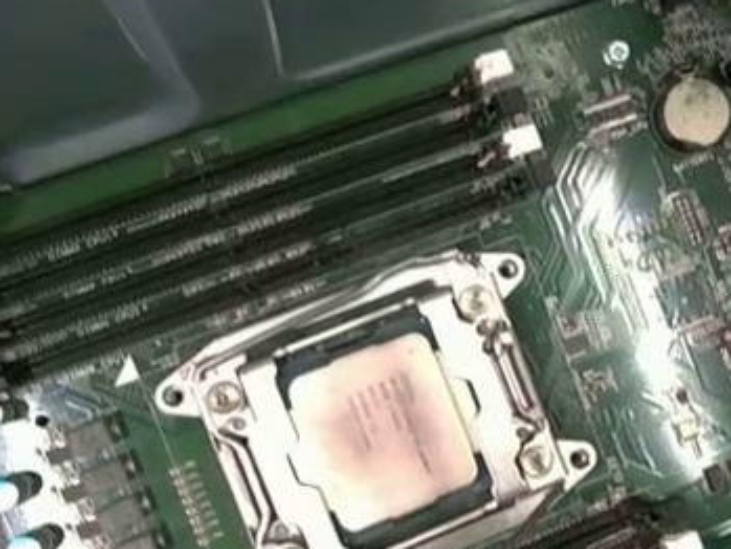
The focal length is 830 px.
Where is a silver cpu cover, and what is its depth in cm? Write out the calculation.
Position in the image: (373, 418)
Opposite edges: (231, 488), (528, 372)
Size in pixels = √((528 − 231)² + (488 − 372)²) = 319 px
Real size ≈ 8.3 cm
Distance from the camera = focal length × real size ÷ size in pixels = 830 × 8.3 ÷ 319 = 21.6 cm
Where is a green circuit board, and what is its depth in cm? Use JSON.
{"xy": [667, 254], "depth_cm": 23.7}
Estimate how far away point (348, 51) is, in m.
0.210
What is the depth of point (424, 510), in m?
0.220
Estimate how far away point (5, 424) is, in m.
0.206
